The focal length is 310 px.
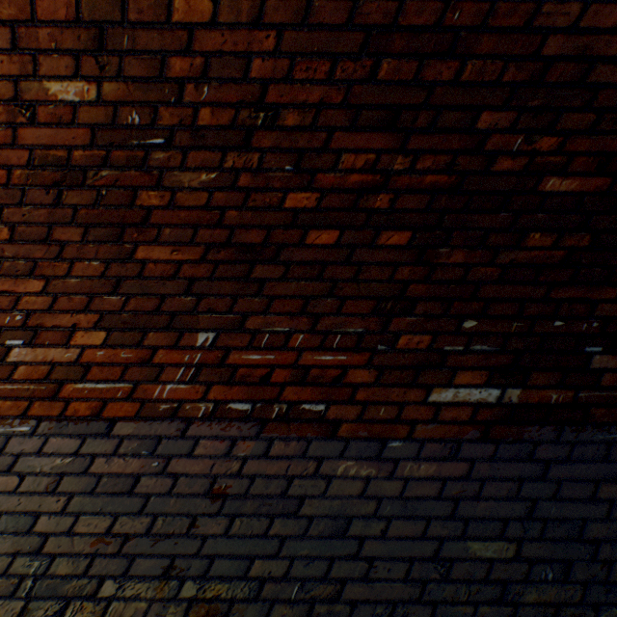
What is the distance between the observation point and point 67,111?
4.41 feet

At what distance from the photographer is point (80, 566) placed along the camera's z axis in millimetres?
1351

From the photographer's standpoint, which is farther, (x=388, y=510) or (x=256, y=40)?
(x=388, y=510)

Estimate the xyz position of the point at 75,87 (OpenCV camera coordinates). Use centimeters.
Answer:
(-99, -94, 131)

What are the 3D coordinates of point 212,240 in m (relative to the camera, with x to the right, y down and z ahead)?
(-0.46, -0.33, 1.49)

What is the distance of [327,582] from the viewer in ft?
4.40

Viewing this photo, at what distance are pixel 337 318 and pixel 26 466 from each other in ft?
5.22

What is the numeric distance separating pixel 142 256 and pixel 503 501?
204cm

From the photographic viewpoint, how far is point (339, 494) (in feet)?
4.60

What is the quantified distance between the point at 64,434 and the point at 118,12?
1793 mm

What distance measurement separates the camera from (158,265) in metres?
1.50

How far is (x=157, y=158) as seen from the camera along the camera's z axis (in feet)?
4.62

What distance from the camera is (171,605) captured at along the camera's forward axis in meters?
1.32

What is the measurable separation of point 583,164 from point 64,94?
2.32 meters

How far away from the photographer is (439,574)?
1.35 m

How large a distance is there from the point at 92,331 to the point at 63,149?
837mm

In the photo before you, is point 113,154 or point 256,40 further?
point 113,154

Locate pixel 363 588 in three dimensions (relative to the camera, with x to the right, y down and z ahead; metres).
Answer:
(0.24, 1.22, 1.34)

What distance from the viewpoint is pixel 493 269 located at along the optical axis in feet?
4.93

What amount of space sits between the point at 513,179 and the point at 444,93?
501 mm

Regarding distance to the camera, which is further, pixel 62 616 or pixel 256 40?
pixel 62 616
